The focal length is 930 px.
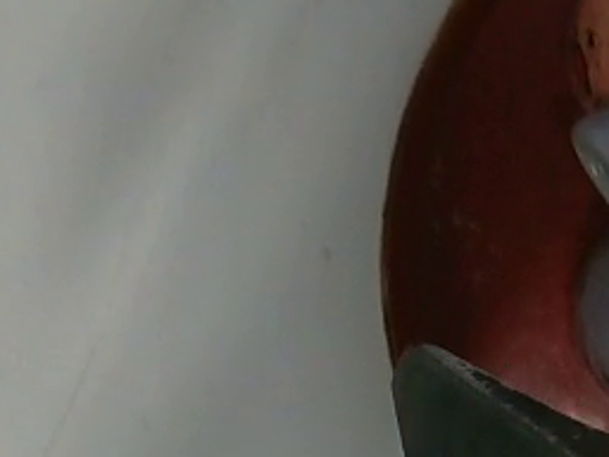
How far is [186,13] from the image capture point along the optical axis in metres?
0.319

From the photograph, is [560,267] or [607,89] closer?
[607,89]

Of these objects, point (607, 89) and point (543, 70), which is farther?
point (543, 70)

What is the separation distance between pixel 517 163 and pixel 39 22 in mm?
170

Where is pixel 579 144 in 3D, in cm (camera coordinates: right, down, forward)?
(7.1, -2.2, 26.5)

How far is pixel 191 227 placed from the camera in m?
0.318

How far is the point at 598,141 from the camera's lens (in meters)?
0.250

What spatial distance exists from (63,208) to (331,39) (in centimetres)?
10.9

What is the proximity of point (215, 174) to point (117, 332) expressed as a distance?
0.065 metres

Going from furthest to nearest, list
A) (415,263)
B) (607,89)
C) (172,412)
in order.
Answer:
(172,412), (415,263), (607,89)

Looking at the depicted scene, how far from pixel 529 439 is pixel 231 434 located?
8.62 inches

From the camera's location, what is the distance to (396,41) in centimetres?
30.9

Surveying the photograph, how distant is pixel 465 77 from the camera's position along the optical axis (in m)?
0.300

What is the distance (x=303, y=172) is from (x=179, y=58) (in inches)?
2.29

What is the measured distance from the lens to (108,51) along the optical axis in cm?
32.3

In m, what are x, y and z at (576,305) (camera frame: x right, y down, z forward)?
(0.079, 0.023, 0.293)

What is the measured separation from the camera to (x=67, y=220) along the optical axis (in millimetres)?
324

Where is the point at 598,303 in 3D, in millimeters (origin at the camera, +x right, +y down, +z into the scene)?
(77, 20, 267)

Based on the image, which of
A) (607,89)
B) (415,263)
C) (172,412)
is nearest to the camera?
(607,89)

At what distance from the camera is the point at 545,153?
30.0 centimetres

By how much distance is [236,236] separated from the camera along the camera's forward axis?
0.315 metres

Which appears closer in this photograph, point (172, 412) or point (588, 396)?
point (588, 396)

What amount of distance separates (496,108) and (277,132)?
68mm
